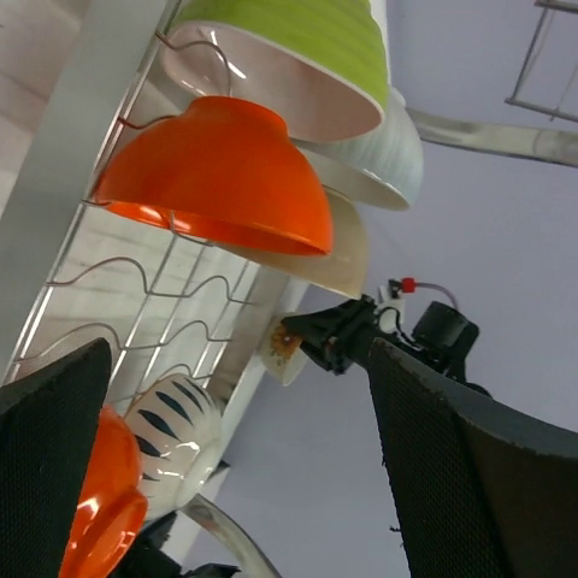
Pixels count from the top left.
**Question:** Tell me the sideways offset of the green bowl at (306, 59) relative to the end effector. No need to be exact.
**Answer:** Best guess: 3 centimeters to the right.

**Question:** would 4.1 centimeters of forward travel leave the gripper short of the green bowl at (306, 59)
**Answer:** yep

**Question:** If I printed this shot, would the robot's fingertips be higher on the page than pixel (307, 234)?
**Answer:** Nope.

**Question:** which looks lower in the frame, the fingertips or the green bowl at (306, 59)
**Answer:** The fingertips are lower in the frame.

